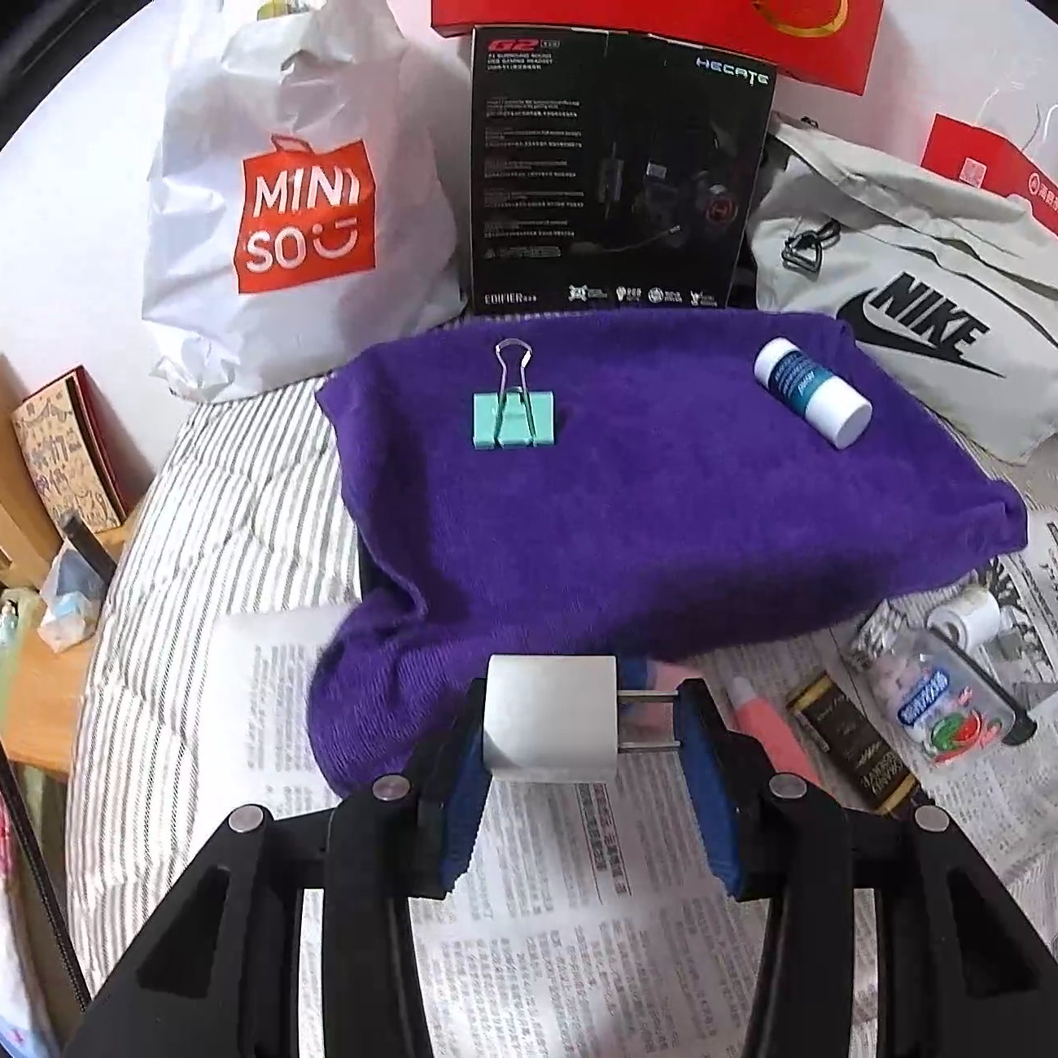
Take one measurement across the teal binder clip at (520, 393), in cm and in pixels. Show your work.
Physical span ≈ 4.0 cm
Edge pixels: (474, 393), (552, 393)
Apparent span = 552 - 474 = 78 px
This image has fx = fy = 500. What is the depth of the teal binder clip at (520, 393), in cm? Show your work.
Depth = focal length × physical span / apparent span = 500 × 4.0 / 78 = 25.6 cm
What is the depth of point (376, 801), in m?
0.068
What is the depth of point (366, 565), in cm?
16.8
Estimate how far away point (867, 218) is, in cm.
28.1
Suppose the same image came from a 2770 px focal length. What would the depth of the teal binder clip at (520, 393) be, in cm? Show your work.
Depth = focal length × physical span / apparent span = 2770 × 4.0 / 78 = 142.1 cm
